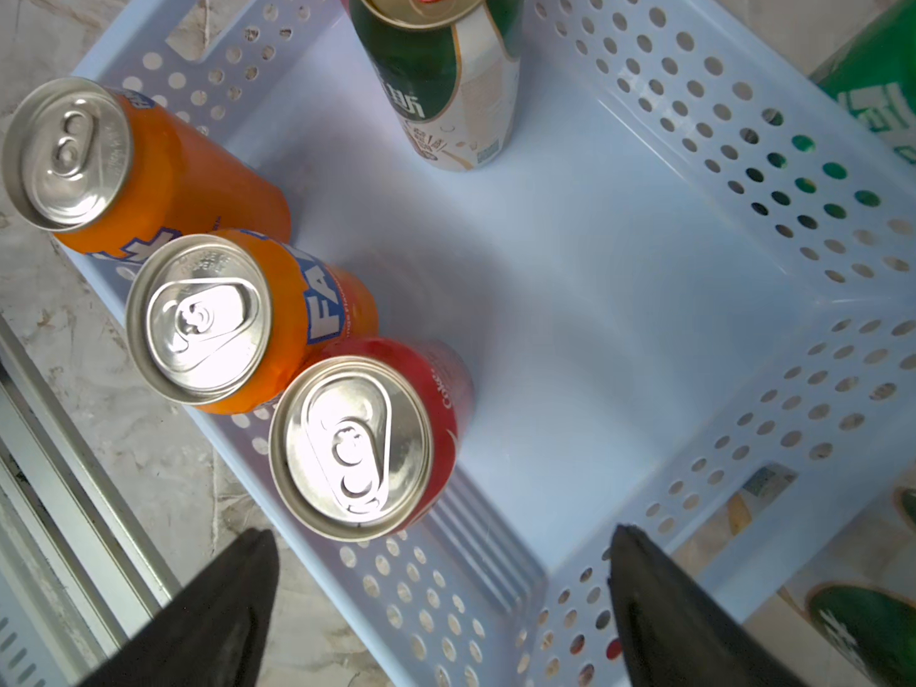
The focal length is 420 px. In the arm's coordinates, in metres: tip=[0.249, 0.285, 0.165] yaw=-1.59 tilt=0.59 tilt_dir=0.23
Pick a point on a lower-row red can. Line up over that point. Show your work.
Lower-row red can: at (374, 411)
Going straight down, the gripper lands at: (487, 434)
Offset right in the picture ≈ -0.029 m
Offset up in the picture ≈ 0.023 m
Picture right, in the arm's axes = (cos(yaw), sin(yaw)) = (cos(-1.59), sin(-1.59)) = (-0.019, -1.000)
Picture up, in the arm's axes = (-sin(yaw), cos(yaw)) = (1.000, -0.019)
Move = offset right · picture right + offset up · picture up = -0.029 · (-0.019, -1.000) + 0.023 · (1.000, -0.019) = (0.024, 0.029) m
Target = tip + move = (0.249, 0.285) + (0.024, 0.029) = (0.273, 0.314) m
Distance to move = √(0.024² + 0.029²) = 0.038 m
Already lined up (within 0.02 m)? 0.038 ≥ 0.02, so no
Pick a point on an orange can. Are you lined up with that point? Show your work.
Orange can: at (115, 175)
Going straight down, the gripper lands at: (487, 434)
Offset right in the picture ≈ -0.128 m
Offset up in the picture ≈ 0.101 m
Picture right, in the arm's axes = (cos(yaw), sin(yaw)) = (cos(-1.59), sin(-1.59)) = (-0.019, -1.000)
Picture up, in the arm's axes = (-sin(yaw), cos(yaw)) = (1.000, -0.019)
Move = offset right · picture right + offset up · picture up = -0.128 · (-0.019, -1.000) + 0.101 · (1.000, -0.019) = (0.103, 0.126) m
Target = tip + move = (0.249, 0.285) + (0.103, 0.126) = (0.352, 0.411) m
Distance to move = √(0.103² + 0.126²) = 0.163 m
Lined up (within 0.02 m)? 0.163 ≥ 0.02, so no
